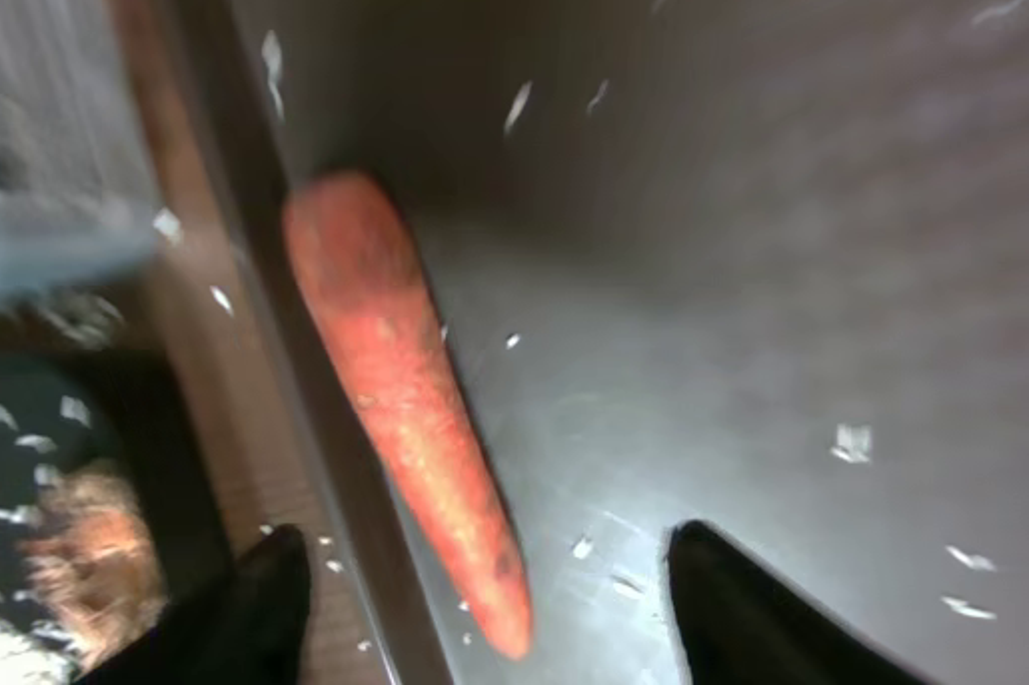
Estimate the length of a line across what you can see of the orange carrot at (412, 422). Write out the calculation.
Physical span: about 2.3 cm
Opposite edges: (371, 440), (461, 401)
Span in the image = sqrt((461 - 371)^2 + (440 - 401)^2) = 98 px
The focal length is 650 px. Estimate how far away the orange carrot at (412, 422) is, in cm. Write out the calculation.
Distance from the camera = focal length * physical span / span in the image = 650 * 2.3 / 98 = 15.3 cm
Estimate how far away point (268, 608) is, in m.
0.077
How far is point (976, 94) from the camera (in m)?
0.154
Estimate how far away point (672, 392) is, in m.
0.170
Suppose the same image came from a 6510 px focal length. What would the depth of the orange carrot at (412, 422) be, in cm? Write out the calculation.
Distance from the camera = focal length * physical span / span in the image = 6510 * 2.3 / 98 = 152.8 cm
